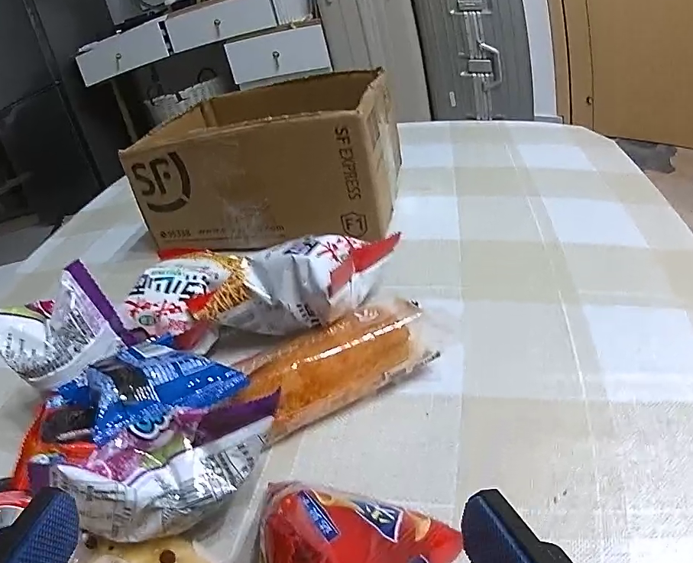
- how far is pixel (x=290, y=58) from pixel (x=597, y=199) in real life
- In the real scene, pixel (x=597, y=199) and pixel (x=290, y=58) are separated by 157.7 cm, point to point.
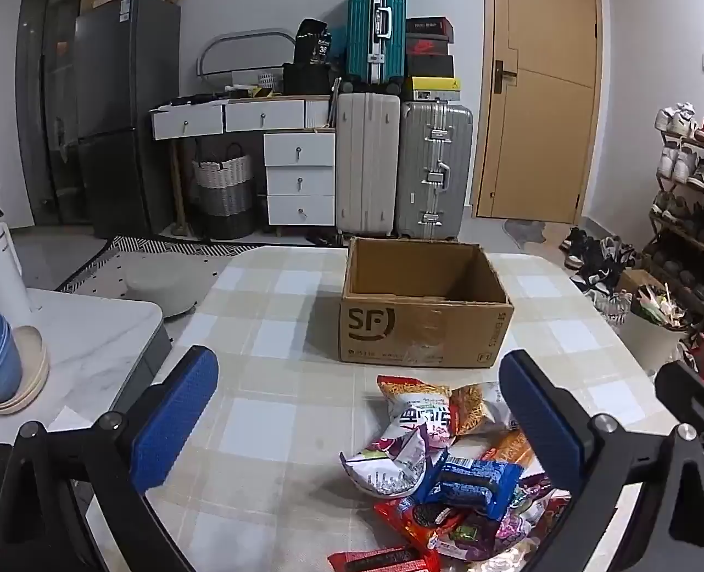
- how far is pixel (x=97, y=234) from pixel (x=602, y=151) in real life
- In the real scene, pixel (x=602, y=151) and pixel (x=97, y=234) are separated by 447.7 cm, point to point.
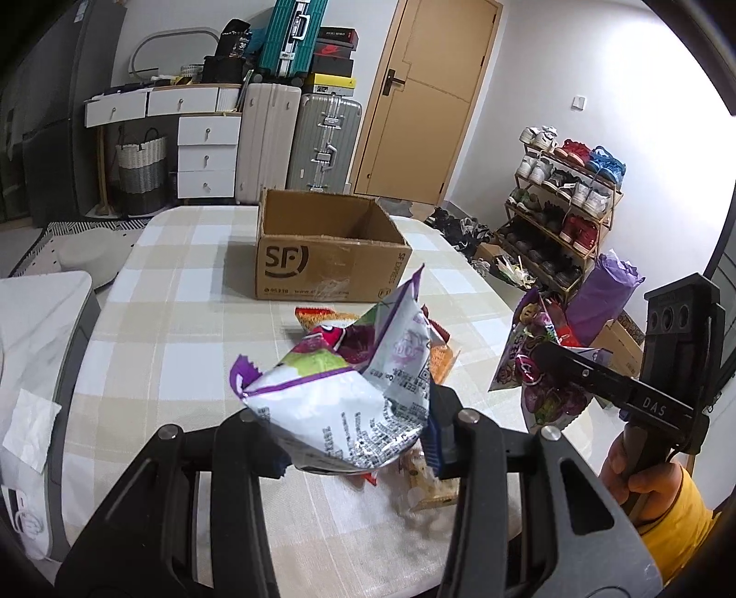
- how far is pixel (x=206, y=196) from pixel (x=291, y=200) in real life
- In the real scene, pixel (x=291, y=200) and pixel (x=206, y=196) are separated by 151.3 cm, point to point.
